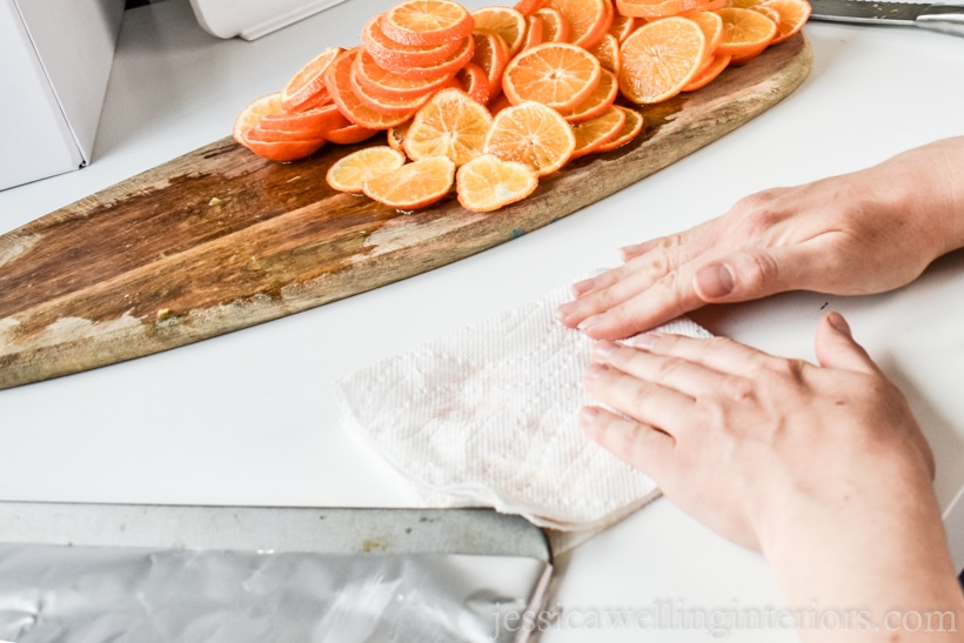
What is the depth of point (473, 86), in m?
1.15
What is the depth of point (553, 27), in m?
1.17
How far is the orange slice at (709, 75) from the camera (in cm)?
115.1
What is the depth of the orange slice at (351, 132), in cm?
116.6
